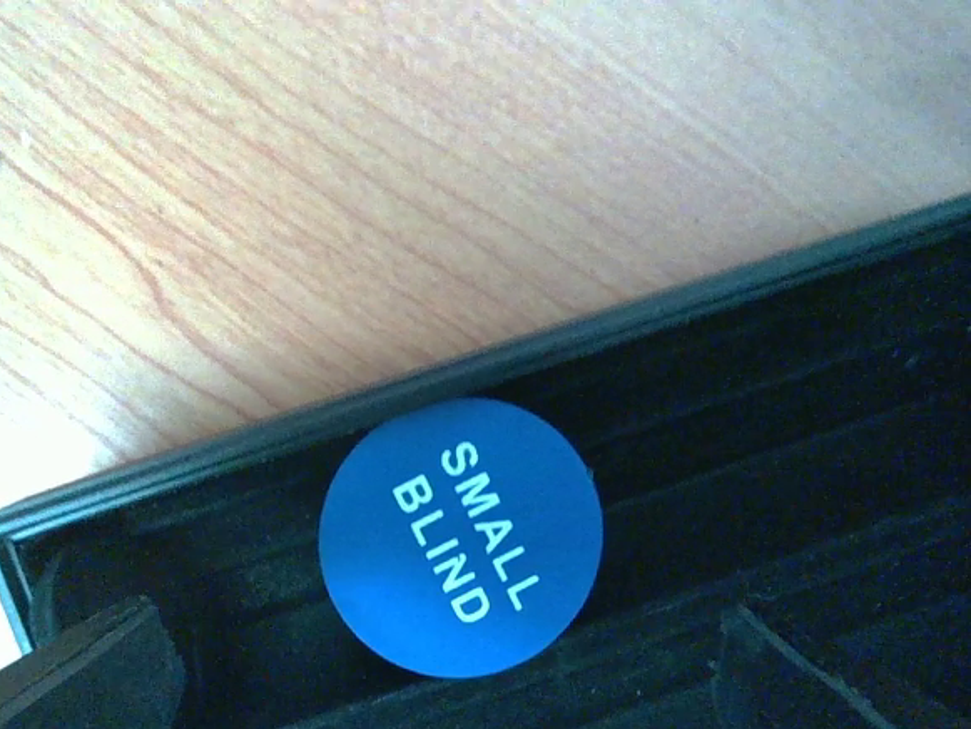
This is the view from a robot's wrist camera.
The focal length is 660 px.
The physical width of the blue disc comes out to 1.9 inches.
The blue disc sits 4.3 inches from the camera.
